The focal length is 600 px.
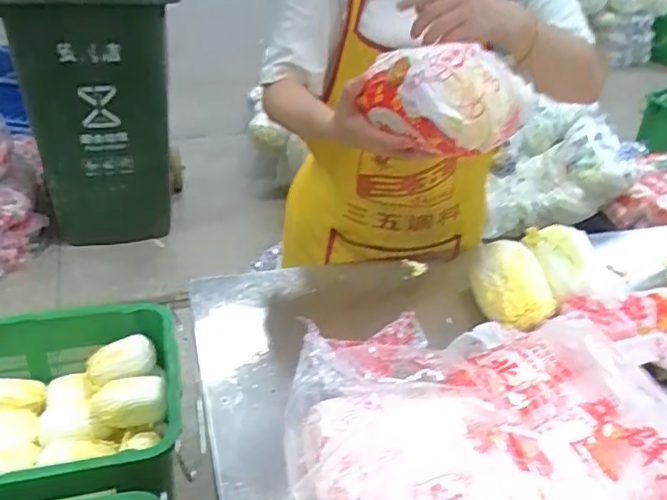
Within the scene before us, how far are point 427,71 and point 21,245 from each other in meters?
2.452

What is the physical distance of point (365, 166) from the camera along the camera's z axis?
961mm

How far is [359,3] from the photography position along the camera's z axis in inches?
35.79

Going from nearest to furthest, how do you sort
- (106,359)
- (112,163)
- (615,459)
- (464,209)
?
(615,459)
(464,209)
(106,359)
(112,163)

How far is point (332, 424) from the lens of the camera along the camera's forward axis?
60.3 centimetres

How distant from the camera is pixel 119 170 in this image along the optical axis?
2700 mm

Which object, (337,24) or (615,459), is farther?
(337,24)

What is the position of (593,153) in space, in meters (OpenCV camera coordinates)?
(1.122, -0.416, 2.606)

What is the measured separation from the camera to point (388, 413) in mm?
631

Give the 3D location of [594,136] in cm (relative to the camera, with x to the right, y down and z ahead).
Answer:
(114.8, -49.9, 265.6)

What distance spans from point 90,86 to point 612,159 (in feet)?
7.249

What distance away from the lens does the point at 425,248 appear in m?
1.067

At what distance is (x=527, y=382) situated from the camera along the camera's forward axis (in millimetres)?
621

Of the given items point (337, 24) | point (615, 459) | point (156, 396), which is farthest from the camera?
point (156, 396)

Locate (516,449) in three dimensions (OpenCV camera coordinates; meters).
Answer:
(0.177, 0.193, 0.585)

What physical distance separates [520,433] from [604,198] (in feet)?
7.494

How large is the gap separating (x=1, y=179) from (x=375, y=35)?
219.2 centimetres

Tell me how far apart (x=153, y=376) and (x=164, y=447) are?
294 millimetres

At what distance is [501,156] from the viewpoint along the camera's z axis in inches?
82.17

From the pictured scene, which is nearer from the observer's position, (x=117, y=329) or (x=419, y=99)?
(x=419, y=99)

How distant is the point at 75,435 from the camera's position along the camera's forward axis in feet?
4.795

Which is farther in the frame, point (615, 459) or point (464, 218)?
point (464, 218)

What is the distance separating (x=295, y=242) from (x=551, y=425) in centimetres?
64.8
